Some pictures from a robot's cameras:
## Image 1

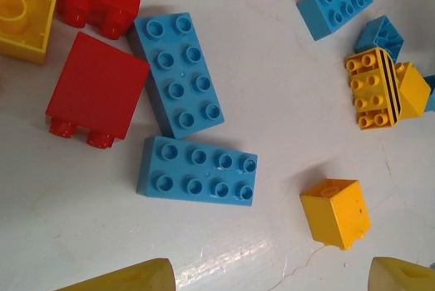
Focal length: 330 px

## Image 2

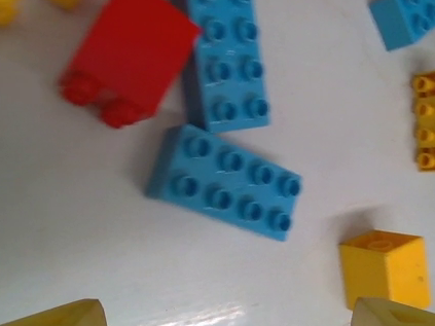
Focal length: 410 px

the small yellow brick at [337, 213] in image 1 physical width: 4.4 centimeters
